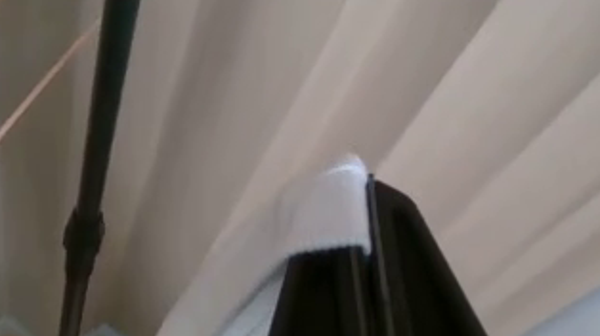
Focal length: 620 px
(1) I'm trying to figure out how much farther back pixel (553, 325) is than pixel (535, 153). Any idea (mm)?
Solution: Depth difference is 305 millimeters.
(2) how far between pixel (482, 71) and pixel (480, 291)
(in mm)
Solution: Just about 527 millimeters.
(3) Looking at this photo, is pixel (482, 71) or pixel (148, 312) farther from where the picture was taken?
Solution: Probably pixel (148, 312).
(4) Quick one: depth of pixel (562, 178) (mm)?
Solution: 872 millimeters or so.
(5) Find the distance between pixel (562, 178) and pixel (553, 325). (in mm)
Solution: Roughly 409 millimeters in a straight line.
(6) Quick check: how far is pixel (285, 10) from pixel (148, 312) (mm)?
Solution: The distance is about 750 millimeters.
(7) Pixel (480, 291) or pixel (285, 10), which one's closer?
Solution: Pixel (285, 10) is in front.
